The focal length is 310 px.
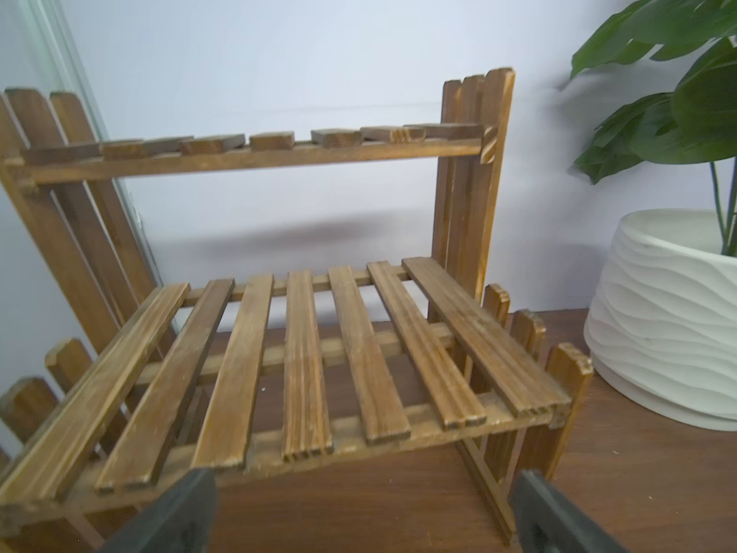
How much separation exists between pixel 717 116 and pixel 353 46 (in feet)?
1.23

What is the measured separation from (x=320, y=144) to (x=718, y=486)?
442mm

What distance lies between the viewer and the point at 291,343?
0.21m

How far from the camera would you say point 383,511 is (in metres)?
0.27

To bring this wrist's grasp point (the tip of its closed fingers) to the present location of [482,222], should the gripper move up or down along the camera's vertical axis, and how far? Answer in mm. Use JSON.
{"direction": "up", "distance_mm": 91}

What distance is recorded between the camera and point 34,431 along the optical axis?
15.4 cm

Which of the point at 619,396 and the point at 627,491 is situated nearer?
the point at 627,491

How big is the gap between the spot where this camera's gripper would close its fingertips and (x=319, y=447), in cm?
6.2

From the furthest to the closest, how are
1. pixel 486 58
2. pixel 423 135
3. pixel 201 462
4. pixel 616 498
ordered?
pixel 486 58 → pixel 616 498 → pixel 423 135 → pixel 201 462

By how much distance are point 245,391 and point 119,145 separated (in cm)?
14.4

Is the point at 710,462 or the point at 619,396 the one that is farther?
the point at 619,396

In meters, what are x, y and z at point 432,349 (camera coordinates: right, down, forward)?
(0.041, 0.045, 0.200)

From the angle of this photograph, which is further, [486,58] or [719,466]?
[486,58]

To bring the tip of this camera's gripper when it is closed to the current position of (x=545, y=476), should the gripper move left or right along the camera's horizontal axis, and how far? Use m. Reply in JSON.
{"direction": "right", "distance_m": 0.103}

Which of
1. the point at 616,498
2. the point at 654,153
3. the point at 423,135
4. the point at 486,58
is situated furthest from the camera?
the point at 486,58

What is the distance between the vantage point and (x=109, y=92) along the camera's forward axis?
15.77 inches

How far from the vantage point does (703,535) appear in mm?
247

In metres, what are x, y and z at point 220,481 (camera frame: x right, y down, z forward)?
(-0.070, 0.091, 0.139)

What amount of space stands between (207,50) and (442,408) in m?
0.47

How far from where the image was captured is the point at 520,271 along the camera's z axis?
0.53 meters

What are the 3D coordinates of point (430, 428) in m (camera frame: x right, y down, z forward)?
(0.032, 0.074, 0.157)

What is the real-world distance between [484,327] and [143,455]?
0.21 m

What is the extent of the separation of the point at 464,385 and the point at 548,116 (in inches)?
16.77

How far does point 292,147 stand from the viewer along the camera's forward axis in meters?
0.18

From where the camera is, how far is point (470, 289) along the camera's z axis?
9.88 inches

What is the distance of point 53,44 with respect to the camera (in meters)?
0.35

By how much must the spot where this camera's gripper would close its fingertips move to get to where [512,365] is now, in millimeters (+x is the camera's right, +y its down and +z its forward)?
(86, -7, 89)
